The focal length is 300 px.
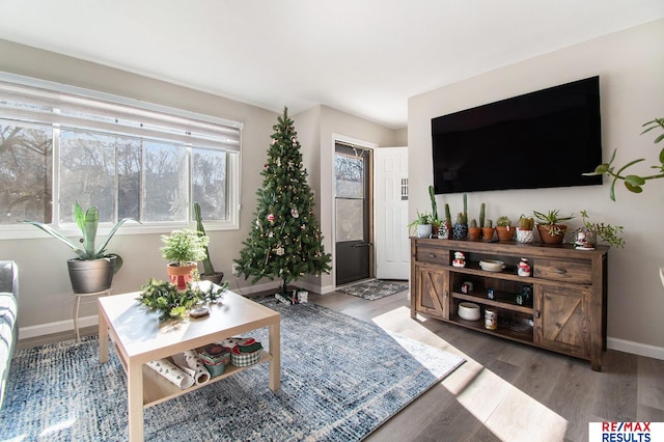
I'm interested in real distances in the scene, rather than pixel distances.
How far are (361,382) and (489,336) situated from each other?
1365 mm

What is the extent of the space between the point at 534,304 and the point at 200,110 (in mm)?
3799

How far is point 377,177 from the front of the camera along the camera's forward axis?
4613mm

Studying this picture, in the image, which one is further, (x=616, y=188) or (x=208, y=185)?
(x=208, y=185)

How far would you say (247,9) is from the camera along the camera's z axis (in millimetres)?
2098

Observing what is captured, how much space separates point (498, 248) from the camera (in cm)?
240

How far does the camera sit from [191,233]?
232 centimetres

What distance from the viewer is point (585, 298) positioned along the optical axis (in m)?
2.02

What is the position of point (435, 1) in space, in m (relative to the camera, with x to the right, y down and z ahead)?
(0.69, -1.46, 2.00)

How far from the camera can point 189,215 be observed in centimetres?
346

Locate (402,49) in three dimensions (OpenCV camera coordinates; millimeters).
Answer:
(599, -1468, 2578)

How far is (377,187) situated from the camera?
4613mm

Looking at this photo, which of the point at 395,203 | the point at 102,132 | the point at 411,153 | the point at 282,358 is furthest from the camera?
the point at 395,203

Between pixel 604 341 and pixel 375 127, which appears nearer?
pixel 604 341

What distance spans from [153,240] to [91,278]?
2.48 ft

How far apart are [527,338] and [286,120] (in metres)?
3.16

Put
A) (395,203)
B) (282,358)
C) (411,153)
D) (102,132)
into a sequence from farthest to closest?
(395,203)
(411,153)
(102,132)
(282,358)

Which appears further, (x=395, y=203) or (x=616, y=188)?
(x=395, y=203)

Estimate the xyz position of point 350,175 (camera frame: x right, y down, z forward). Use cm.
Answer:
(27, -67, 450)

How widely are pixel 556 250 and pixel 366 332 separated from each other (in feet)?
5.14

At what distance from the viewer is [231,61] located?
2.83 metres

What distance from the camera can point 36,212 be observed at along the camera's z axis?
2.61 metres

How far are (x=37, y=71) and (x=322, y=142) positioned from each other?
9.01 ft
